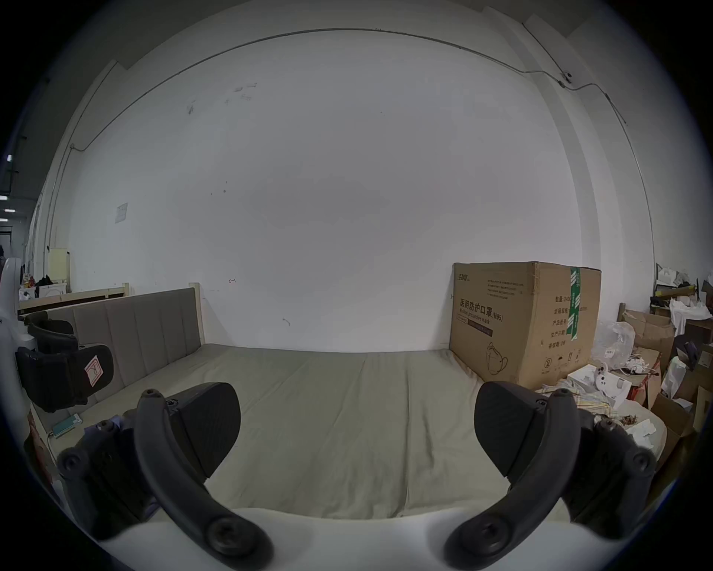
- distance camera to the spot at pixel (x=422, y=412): 57 cm
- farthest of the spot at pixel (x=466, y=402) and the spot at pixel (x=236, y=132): the spot at pixel (x=236, y=132)
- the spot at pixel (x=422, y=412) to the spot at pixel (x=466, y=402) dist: 17 cm
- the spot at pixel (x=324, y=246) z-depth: 107 cm
